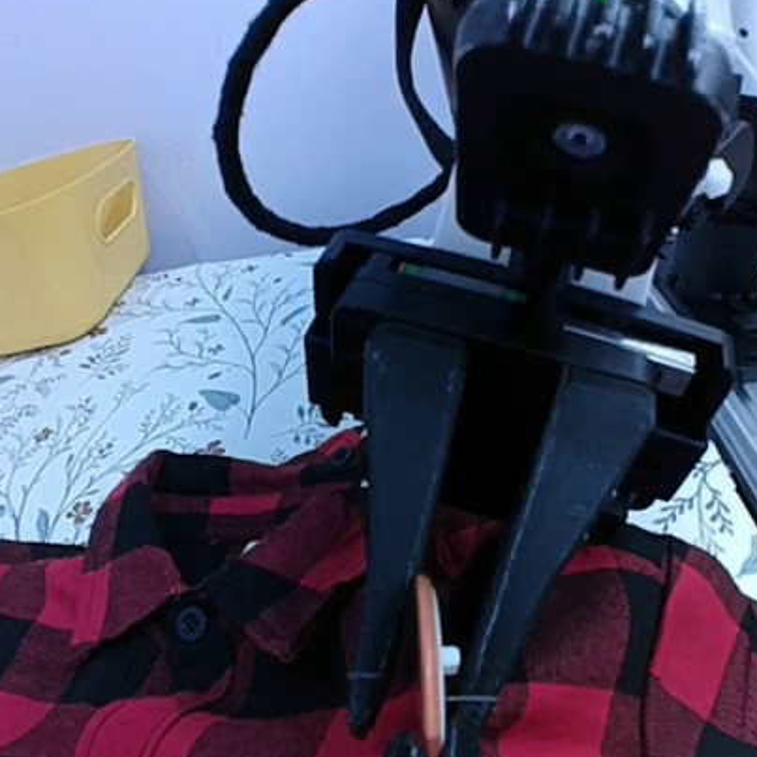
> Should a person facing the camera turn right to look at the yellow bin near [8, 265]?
yes
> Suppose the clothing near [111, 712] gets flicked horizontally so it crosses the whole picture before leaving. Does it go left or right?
right
